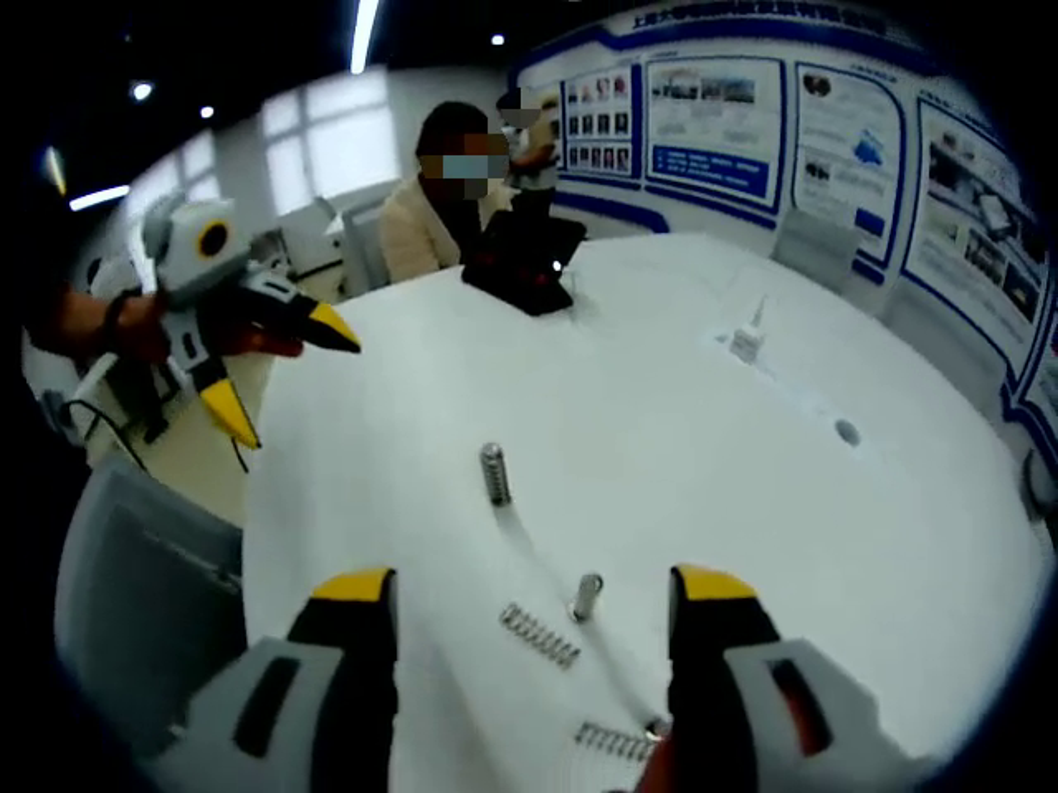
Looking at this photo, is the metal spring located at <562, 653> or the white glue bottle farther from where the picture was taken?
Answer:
white glue bottle
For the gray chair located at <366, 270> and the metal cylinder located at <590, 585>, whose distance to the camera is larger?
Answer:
gray chair
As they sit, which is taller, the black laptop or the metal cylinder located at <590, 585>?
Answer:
black laptop
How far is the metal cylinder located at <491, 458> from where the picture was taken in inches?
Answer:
8.5
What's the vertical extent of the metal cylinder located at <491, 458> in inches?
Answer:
2.2
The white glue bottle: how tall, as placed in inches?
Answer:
1.7
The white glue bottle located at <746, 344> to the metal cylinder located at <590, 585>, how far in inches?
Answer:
13.8
